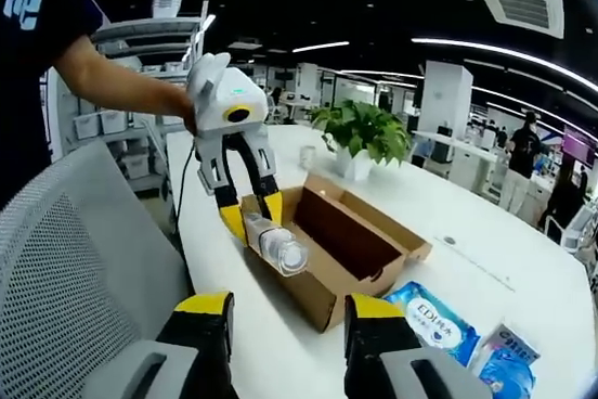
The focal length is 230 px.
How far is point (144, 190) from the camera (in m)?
2.274
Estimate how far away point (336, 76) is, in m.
5.624
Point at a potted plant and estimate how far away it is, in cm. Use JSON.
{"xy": [368, 136], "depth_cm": 74.4}
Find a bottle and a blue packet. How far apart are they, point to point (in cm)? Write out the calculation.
Bottle: pixel (272, 241), depth ~ 18.6 cm
Blue packet: pixel (441, 330), depth ~ 22.9 cm
Difference in the image plane ~ 28.7 cm
Depth difference = 22.9 - 18.6 = 4.3 cm
Total distance = sqrt(difference in the image plane**2 + depth difference**2) = sqrt(28.7**2 + 4.3**2) = 29.0 cm
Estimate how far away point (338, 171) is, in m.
0.902
